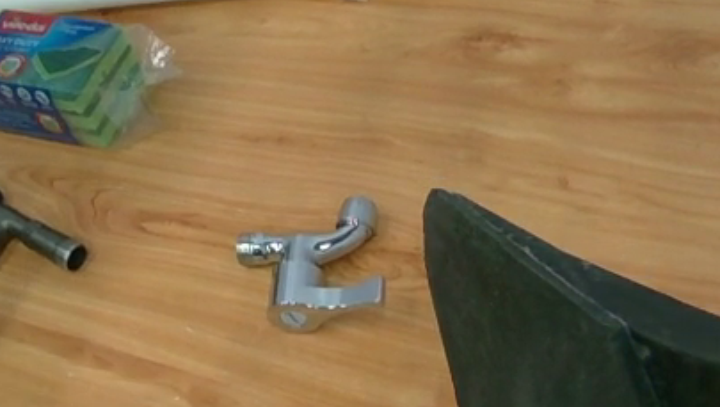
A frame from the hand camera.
Of the point at (543, 267) and the point at (185, 68), which has the smaller depth?

The point at (543, 267).

For this image, is the point at (43, 192) less than 40 centimetres away from the camera? Reply YES or NO.

NO.

How far off is the point at (54, 77) from whoever took this picture? No need to be exact. Write numbers in words.

Forty-eight centimetres.

For this image, determine the depth of the point at (520, 18). No need to be exact. Write numbers in words.

Fifty-five centimetres.

What depth does the camera see the point at (111, 109) at? No need to be exact. Write numbers in words.

Fifty centimetres.

